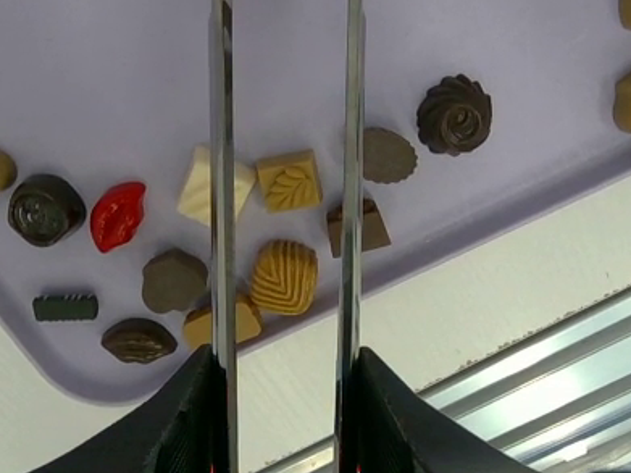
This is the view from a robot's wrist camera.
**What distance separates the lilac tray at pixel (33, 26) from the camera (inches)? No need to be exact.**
Maybe 9 inches.

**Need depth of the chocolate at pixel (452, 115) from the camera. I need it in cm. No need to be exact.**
Roughly 23 centimetres from the viewpoint.

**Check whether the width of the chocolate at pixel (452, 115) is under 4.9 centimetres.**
yes

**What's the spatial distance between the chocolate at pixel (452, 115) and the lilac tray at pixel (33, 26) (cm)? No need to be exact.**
Estimated: 16 centimetres.

